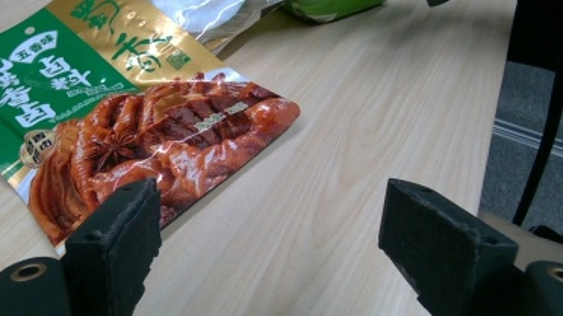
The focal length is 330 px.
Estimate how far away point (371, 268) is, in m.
0.161
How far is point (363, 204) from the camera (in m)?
0.184
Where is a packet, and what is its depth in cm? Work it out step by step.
Pixel: (94, 100)
Endpoints: (2, 174), (183, 30)
Apparent span = √((183 - 2)² + (174 - 30)²) = 231 px
Real span ≈ 15.8 cm
Depth = focal length · real span / apparent span = 330 · 15.8 / 231 = 22.6 cm
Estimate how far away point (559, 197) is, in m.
0.948
